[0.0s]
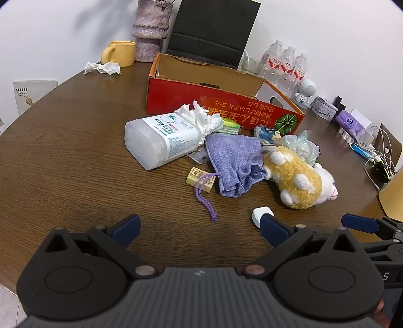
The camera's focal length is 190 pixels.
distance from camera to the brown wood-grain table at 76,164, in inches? The depth is 8.0 inches.
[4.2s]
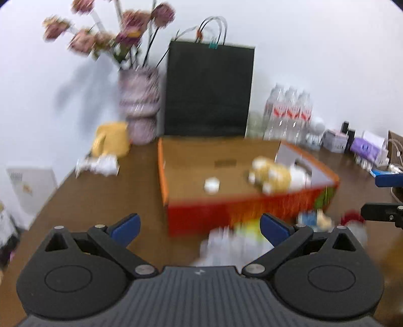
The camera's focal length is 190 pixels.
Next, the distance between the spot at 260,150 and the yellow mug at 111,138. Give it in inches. About 15.7 inches apart.
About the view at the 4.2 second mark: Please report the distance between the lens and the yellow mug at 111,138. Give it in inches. That's 17.9 inches.
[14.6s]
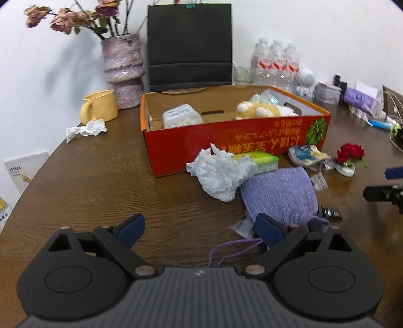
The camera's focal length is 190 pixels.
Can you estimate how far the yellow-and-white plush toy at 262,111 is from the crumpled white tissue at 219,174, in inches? It's about 7.3 inches.
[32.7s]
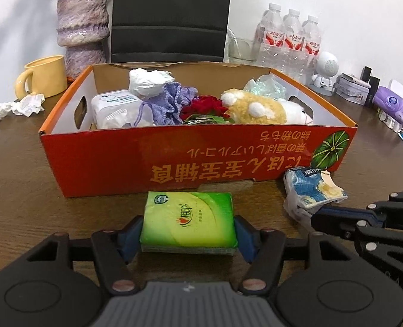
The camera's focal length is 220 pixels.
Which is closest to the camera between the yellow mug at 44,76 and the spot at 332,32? Pretty sure it's the yellow mug at 44,76.
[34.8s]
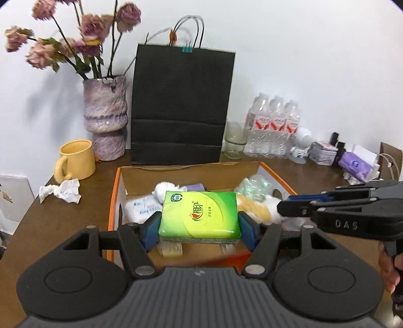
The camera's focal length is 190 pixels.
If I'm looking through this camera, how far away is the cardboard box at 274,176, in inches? It's roughly 15.8 inches from the lens.
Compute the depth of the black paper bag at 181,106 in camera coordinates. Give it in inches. Approximately 18.5 inches.
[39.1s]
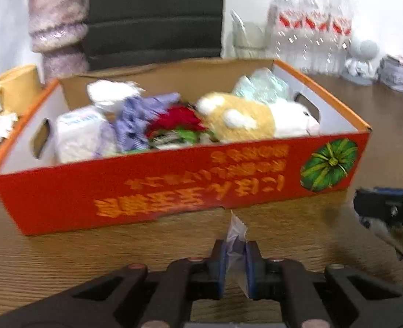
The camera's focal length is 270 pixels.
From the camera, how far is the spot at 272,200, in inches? Its depth is about 9.4 inches.
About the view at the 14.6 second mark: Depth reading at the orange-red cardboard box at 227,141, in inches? It's about 9.9 inches away.
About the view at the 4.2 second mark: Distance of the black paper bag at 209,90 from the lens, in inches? It's about 20.5 inches away.
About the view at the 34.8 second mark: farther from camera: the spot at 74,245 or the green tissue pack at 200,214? The green tissue pack at 200,214 is farther.
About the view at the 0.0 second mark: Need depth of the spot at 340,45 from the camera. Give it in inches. Roughly 21.5 inches.
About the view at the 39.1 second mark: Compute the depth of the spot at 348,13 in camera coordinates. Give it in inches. It's roughly 19.4 inches from the lens.
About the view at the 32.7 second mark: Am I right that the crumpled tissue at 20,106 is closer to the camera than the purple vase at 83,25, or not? yes
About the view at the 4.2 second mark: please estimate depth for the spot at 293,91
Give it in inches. Roughly 24.3 inches.
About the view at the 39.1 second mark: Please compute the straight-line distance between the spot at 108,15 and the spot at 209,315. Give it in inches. Around 19.6 inches, point to point.
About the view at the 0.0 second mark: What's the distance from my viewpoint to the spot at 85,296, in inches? Somewhere near 1.6 inches.
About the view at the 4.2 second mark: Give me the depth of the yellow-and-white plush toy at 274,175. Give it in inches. 13.6 inches, roughly.
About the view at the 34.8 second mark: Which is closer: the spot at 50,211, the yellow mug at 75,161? The spot at 50,211 is in front.
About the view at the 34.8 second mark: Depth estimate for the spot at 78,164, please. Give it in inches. About 15.6 inches.
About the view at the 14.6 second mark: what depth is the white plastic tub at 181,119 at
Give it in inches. Close to 12.6 inches.
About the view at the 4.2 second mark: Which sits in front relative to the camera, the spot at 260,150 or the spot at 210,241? the spot at 210,241
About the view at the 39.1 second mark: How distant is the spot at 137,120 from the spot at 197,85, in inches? It's about 6.0 inches.
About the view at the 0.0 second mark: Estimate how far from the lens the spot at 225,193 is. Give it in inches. 9.0 inches, roughly.
